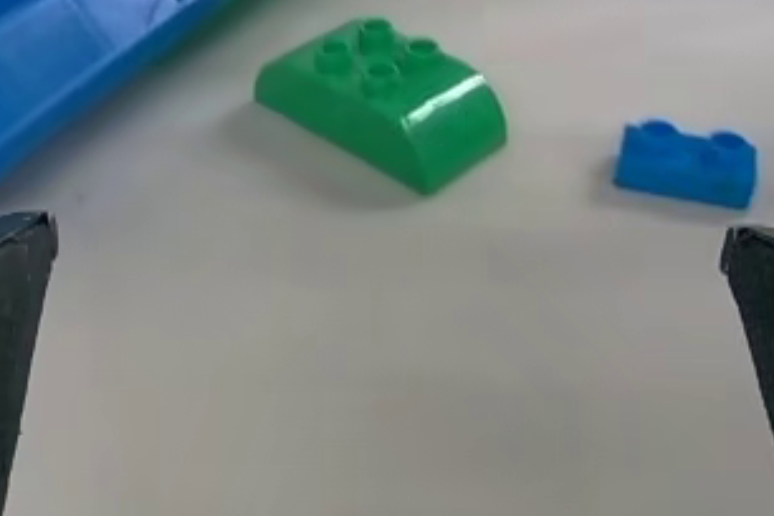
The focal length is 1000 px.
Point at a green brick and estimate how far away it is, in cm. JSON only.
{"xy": [368, 87], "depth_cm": 24.7}
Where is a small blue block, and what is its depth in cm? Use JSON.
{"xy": [671, 163], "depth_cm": 23.5}
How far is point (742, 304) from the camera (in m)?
0.101
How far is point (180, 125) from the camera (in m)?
0.272
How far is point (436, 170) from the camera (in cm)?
24.2
